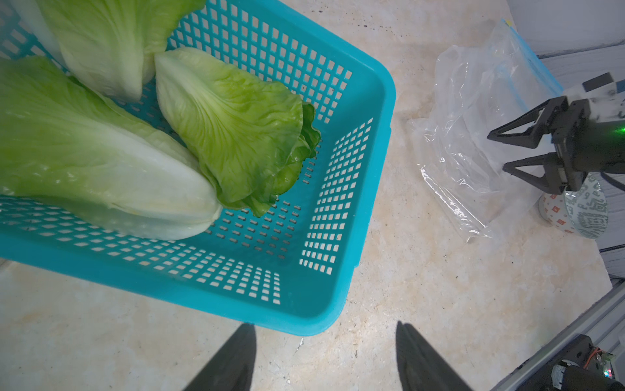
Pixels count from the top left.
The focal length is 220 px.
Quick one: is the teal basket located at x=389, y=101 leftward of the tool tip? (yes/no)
No.

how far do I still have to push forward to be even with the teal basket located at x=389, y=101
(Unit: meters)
0.190 m.

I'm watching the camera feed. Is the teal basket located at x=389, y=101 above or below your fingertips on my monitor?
Above.

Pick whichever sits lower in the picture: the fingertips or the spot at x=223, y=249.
The fingertips.

